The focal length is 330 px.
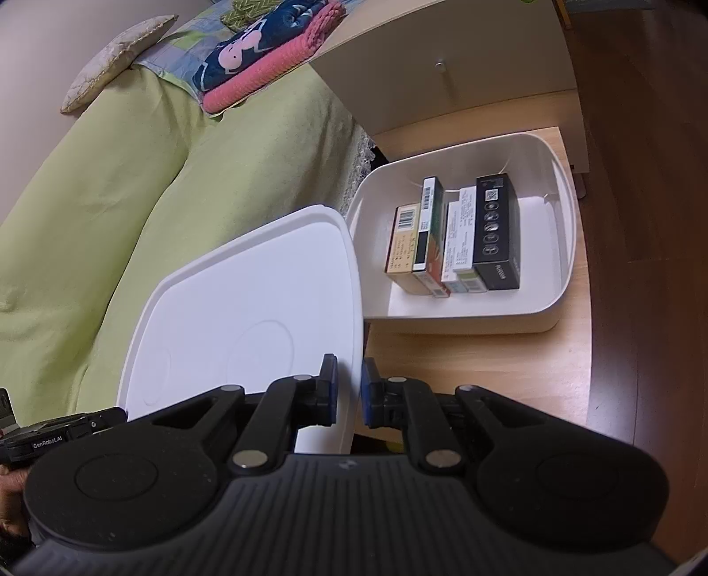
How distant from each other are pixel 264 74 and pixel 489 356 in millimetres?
1014

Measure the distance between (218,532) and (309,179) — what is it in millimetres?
664

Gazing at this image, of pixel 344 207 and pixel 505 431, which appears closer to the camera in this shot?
pixel 505 431

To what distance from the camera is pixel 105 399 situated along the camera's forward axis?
0.517 meters

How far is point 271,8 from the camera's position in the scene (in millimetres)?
1049

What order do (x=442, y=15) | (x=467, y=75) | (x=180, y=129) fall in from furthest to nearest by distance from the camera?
(x=180, y=129), (x=467, y=75), (x=442, y=15)

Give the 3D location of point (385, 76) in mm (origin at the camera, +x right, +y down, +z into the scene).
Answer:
(63, -350, 467)

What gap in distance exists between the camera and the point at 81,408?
25.00 inches

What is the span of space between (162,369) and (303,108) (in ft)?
2.096

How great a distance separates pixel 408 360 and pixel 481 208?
0.755 feet

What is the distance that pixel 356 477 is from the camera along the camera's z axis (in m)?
0.053

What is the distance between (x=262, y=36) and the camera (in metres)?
0.783

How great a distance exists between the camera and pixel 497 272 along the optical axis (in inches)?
14.47

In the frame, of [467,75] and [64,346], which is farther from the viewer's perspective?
[64,346]

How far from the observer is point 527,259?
0.400 m

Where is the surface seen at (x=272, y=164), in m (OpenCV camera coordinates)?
(-0.140, -0.234, 0.586)

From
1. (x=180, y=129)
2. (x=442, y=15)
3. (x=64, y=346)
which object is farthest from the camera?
(x=180, y=129)

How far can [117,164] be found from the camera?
0.821m

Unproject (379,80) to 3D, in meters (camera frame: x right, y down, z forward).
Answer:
(0.054, -0.347, 0.476)

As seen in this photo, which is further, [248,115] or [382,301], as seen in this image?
[248,115]

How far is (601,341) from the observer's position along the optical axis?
0.445m

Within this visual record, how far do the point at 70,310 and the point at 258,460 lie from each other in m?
1.022

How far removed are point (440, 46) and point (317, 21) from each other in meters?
0.701
